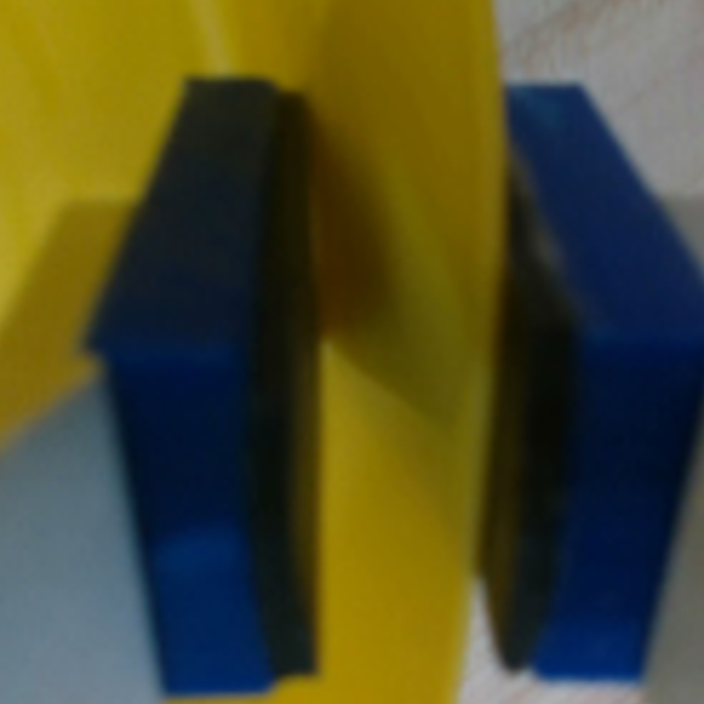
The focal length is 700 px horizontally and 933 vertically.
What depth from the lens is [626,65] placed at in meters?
0.158

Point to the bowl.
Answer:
[403, 163]

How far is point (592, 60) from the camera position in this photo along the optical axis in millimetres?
157

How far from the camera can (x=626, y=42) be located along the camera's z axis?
15.7 centimetres

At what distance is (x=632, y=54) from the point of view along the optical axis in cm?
15.7
